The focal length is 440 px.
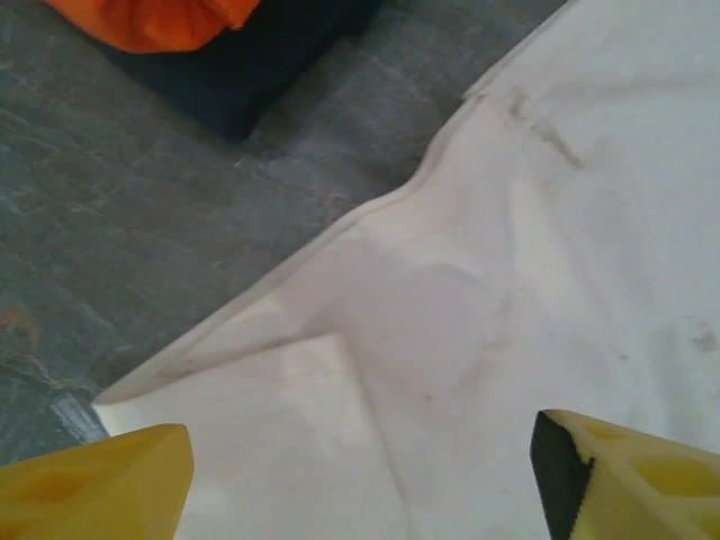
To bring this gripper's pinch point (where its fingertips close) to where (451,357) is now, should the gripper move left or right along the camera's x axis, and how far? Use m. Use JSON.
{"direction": "right", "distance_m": 0.042}

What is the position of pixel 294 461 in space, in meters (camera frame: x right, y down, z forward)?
(-0.026, 0.083, 0.192)

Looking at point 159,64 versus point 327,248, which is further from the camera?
point 327,248

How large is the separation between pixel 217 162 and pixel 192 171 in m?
0.01

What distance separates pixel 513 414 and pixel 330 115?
0.16 meters

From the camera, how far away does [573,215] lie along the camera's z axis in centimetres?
20.1

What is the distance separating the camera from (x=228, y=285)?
0.19 metres

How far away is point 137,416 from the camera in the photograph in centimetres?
18.8

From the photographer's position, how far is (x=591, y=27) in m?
0.20

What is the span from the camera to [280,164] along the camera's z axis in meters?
0.19

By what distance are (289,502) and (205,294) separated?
0.321ft

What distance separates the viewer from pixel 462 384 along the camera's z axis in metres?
0.20

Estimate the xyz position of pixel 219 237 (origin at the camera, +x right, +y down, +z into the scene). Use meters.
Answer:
(-0.058, -0.014, 0.191)

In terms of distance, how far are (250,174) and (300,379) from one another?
92 mm

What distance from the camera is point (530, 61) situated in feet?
0.66

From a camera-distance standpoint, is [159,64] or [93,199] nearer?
[159,64]

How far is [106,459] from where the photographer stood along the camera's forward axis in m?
0.07

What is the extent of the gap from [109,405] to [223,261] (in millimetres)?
78

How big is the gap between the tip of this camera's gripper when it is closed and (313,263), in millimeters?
108

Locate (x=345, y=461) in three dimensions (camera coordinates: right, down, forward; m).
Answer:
(-0.004, 0.084, 0.194)

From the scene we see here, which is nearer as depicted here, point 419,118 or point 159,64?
point 159,64

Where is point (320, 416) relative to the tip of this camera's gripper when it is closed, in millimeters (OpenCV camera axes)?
(-16, 29, 99)

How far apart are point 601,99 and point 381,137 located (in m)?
0.10

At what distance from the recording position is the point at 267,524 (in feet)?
0.63

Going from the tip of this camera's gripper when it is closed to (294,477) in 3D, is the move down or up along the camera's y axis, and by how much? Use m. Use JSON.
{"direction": "down", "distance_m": 0.055}
